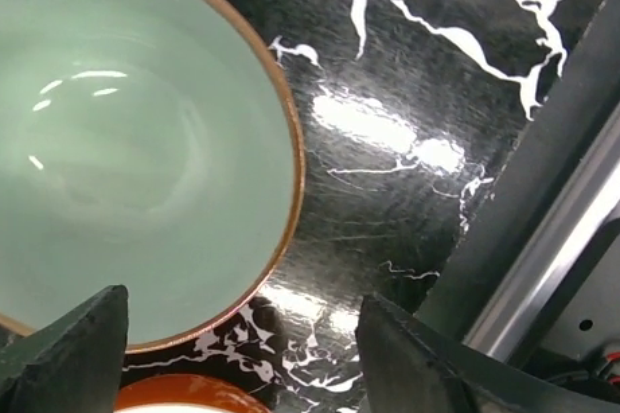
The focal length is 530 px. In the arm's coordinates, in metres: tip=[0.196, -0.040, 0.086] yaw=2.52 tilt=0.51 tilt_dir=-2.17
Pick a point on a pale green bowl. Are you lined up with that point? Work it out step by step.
Pale green bowl: pixel (88, 127)
Where the gripper would land: (243, 215)
Error right in the picture ≈ -0.058 m
Error up in the picture ≈ 0.040 m
Picture right, in the arm's axes = (cos(yaw), sin(yaw)) = (cos(2.52), sin(2.52)) = (-0.813, 0.582)
Picture up, in the arm's axes = (-sin(yaw), cos(yaw)) = (-0.582, -0.813)
Move = error right · picture right + error up · picture up = -0.058 · (-0.813, 0.582) + 0.040 · (-0.582, -0.813) = (0.024, -0.066) m
New position = tip + move = (0.196, -0.040) + (0.024, -0.066) = (0.220, -0.106) m
Length of the move = √(0.024² + (-0.066)²) = 0.070 m
Lined up (within 0.02 m)? 0.070 ≥ 0.02, so no
